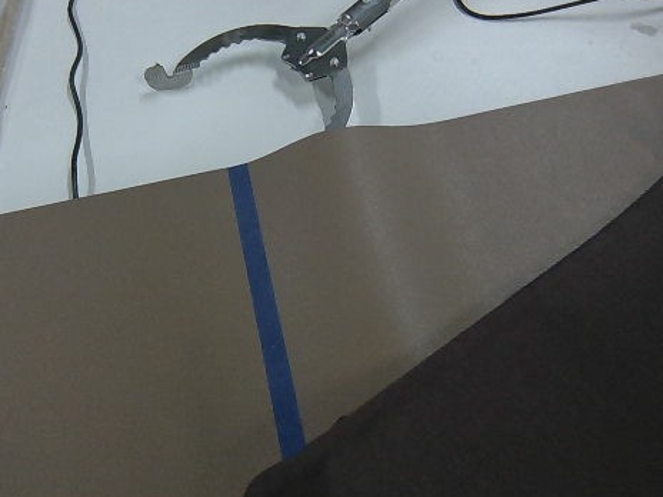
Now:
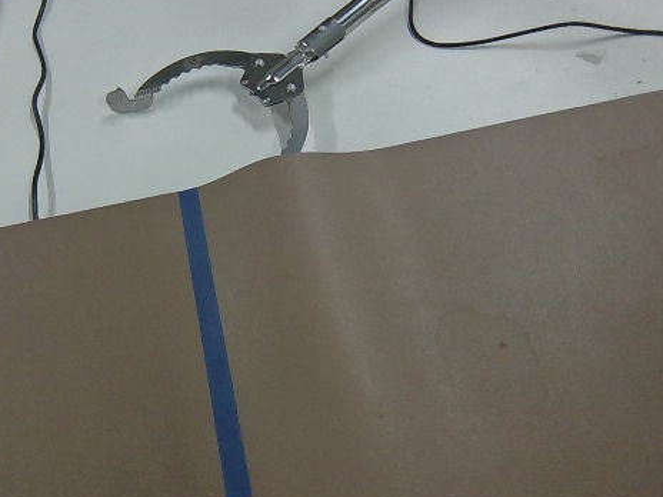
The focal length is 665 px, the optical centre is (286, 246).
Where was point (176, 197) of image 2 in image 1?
[225, 174]
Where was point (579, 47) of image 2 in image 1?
[634, 18]
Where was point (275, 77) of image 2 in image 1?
[317, 52]
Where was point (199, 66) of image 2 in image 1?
[239, 41]
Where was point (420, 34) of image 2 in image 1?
[466, 6]
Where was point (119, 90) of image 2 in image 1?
[157, 66]
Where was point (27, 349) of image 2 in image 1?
[77, 327]
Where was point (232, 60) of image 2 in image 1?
[272, 34]
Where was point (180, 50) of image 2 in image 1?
[219, 25]
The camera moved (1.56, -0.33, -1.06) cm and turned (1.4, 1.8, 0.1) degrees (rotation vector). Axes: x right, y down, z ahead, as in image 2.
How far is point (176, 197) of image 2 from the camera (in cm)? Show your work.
In image 1: (225, 174)
Lens distortion: small
Corrected for the turn = (225, 174) rotated by (-1.4, -1.8, -0.1) degrees = (204, 190)
Disparity in x = 204 - 176 = 28 px
Pixels from centre = 204 - 286 = -82 px
Depth = (focal length * move right - pixels from centre * move ahead) / disparity = (665 * 1.56 - (-82) * (-1.06)) / 28 = (1037.4 - 86.92) / 28 = 950.48 / 28 = 33.9 cm
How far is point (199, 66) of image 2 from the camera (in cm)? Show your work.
In image 1: (239, 41)
Lens distortion: small
Corrected for the turn = (239, 41) rotated by (-1.4, -1.8, -0.1) degrees = (218, 58)
Disparity in x = 218 - 199 = 19 px
Pixels from centre = 218 - 286 = -68 px
Depth = (focal length * move right - pixels from centre * move ahead) / disparity = (665 * 1.56 - (-68) * (-1.06)) / 19 = (1037.4 - 72.08) / 19 = 965.32 / 19 = 50.8 cm
